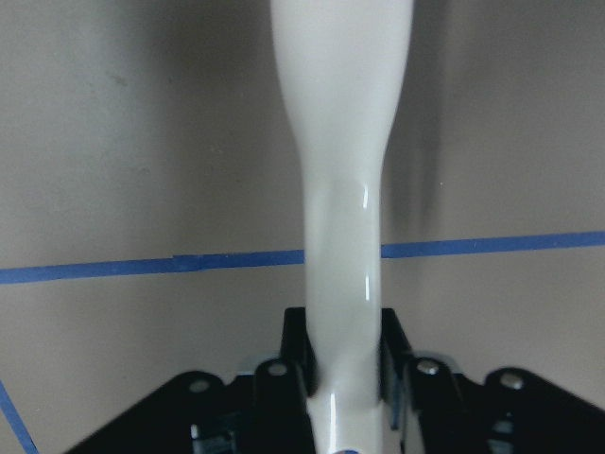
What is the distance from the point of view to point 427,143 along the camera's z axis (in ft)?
0.74

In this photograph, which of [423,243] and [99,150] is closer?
[99,150]

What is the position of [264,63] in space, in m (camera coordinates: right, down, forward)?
(-0.021, -0.075, 0.205)

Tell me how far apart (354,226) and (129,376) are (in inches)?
9.13

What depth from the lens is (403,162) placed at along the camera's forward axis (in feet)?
0.75

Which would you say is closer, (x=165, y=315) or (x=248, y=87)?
(x=248, y=87)

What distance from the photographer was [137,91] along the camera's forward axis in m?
0.21

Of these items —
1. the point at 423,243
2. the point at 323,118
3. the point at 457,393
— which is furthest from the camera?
the point at 423,243

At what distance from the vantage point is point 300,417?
0.297ft

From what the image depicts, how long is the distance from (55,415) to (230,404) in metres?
0.28

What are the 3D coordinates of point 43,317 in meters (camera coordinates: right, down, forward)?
(-0.163, 0.056, 0.269)

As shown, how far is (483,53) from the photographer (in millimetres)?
206

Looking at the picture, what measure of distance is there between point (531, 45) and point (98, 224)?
0.775 ft

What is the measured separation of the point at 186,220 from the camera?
24.1 cm

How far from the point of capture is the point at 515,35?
20.3cm

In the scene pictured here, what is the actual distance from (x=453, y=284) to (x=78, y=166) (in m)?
0.22

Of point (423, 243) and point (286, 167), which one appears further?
point (423, 243)

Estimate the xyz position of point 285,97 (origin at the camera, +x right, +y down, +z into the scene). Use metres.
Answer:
(-0.008, -0.041, 0.142)

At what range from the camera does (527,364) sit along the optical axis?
301 millimetres

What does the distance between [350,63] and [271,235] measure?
13.4 cm

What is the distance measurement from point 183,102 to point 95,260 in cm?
10.8

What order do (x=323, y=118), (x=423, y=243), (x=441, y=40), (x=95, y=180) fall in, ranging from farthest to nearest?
(x=423, y=243) → (x=95, y=180) → (x=441, y=40) → (x=323, y=118)

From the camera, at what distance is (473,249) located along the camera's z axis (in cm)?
25.6
